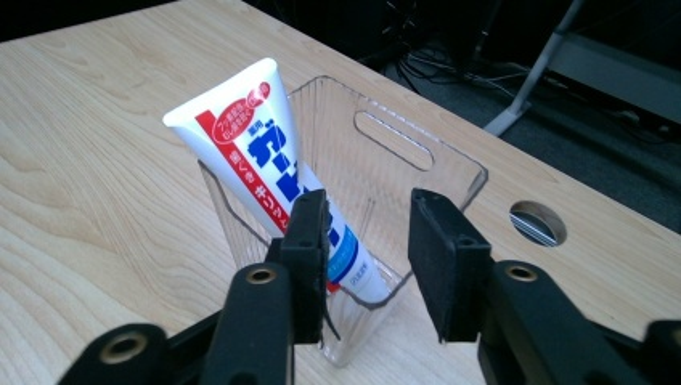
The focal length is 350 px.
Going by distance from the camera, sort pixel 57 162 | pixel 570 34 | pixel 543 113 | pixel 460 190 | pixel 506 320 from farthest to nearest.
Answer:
pixel 543 113, pixel 570 34, pixel 57 162, pixel 460 190, pixel 506 320

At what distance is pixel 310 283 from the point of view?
0.243 ft

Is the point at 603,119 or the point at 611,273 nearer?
the point at 611,273

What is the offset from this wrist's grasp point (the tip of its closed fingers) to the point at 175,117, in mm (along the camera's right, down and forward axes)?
(-73, -36, 24)

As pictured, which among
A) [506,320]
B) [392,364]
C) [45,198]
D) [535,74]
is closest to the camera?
[506,320]

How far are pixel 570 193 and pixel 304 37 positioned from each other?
0.375 m

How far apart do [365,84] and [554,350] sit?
39.9 cm

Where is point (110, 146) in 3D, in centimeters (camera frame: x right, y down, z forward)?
(-20.2, -4.0, 30.5)

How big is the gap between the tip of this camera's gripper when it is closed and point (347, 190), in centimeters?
14.1

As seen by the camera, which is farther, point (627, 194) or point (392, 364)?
point (627, 194)

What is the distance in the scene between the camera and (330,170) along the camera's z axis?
0.252 m

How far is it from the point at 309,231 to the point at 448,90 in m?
1.750

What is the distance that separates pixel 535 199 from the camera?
322 mm

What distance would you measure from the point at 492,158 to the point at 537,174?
4.5 centimetres

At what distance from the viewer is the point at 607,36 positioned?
49.85 inches

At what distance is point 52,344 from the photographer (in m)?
0.200

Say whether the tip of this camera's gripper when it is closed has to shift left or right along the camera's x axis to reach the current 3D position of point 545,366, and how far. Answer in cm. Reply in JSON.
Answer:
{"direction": "right", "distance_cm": 1.9}

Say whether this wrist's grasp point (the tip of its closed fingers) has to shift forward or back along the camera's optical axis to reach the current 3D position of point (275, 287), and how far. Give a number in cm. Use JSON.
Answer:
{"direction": "back", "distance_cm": 4.8}

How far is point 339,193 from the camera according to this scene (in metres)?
0.259

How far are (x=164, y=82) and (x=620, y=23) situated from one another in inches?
60.40

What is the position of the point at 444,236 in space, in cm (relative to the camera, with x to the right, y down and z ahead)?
(2.2, 1.0, 7.5)

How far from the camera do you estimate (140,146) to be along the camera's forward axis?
31.0cm

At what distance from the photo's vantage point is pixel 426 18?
5.964ft

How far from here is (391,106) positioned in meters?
0.397

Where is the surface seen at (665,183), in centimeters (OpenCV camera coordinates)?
(130.2, -3.4, 138.7)

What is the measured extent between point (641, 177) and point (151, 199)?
1.765 m
